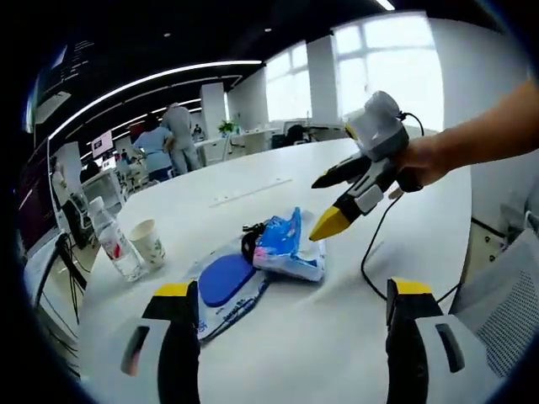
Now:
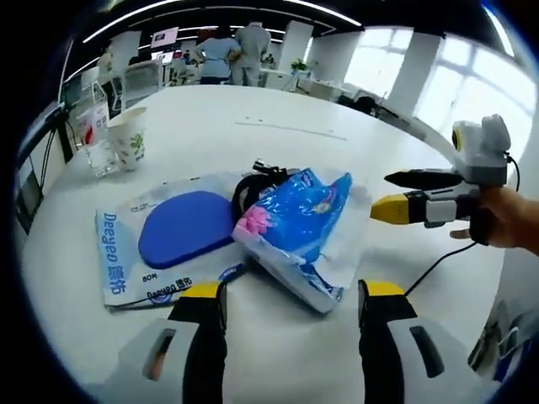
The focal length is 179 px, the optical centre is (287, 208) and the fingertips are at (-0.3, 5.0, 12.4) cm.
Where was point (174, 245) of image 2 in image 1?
[225, 288]
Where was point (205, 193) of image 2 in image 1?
[225, 256]
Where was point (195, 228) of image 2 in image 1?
[231, 274]
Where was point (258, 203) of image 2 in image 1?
[257, 246]
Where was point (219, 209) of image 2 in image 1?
[238, 259]
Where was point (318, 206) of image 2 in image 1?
[289, 232]
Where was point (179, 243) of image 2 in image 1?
[227, 285]
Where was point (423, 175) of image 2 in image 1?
[339, 170]
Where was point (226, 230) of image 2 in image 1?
[248, 267]
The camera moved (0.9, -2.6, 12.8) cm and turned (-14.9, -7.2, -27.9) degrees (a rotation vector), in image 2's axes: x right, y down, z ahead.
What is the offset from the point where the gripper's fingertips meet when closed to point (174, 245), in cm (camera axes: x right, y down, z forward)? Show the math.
Match in image 1: (225, 288)
Lens distortion: large, but it mostly cancels out here
With the camera's turn undone = (225, 288) rotated by (14.9, 7.2, 27.9) degrees = (235, 208)
Shift in x = 235 − 174 = 61 px
Pixels from centre = 235 − 287 = -52 px
Depth = (focal length × move right − pixels from centre × move ahead) ÷ shift = (179 × 0.9 − (-52) × 12.8) ÷ 61 = (161.1 − (-665.6)) ÷ 61 = 826.7 ÷ 61 = 13.6 cm
Right of the camera ≈ -10.2 cm
Down from the camera ≈ 3.4 cm
Offset = (right, down, depth) − fingertips = (-10.2, 3.4, 13.6) − (-0.3, 5.0, 12.4) = (-9.9, -1.6, 1.2) cm
Would the fingertips close on that exact spot? no
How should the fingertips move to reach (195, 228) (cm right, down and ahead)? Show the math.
Match in image 1: (231, 274)
Lens distortion: small
With the camera's turn undone = (231, 274) rotated by (14.9, 7.2, 27.9) degrees = (244, 199)
Shift in x = 244 − 195 = 49 px
Pixels from centre = 244 − 287 = -43 px
Depth = (focal length × move right − pixels from centre × move ahead) ÷ shift = (179 × 0.9 − (-43) × 12.8) ÷ 49 = (161.1 − (-550.4)) ÷ 49 = 711.5 ÷ 49 = 14.5 cm
Right of the camera ≈ -8.2 cm
Down from the camera ≈ 1.8 cm
Offset = (right, down, depth) − fingertips = (-8.2, 1.8, 14.5) − (-0.3, 5.0, 12.4) = (-7.9, -3.2, 2.1) cm
Would the fingertips close on that exact spot? no
